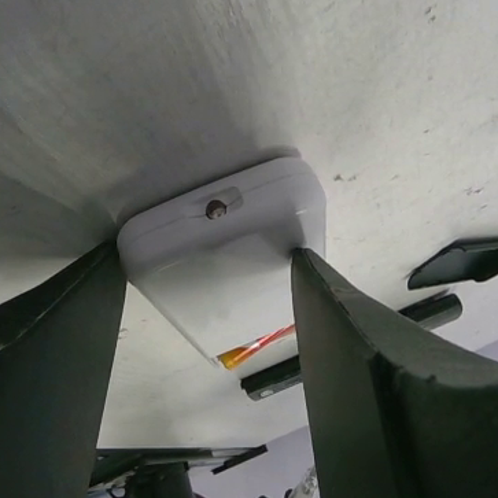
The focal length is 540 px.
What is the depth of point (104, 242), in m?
0.144
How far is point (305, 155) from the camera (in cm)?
14.4
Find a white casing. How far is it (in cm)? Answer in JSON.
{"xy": [216, 275], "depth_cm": 14.6}
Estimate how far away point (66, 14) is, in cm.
8.3
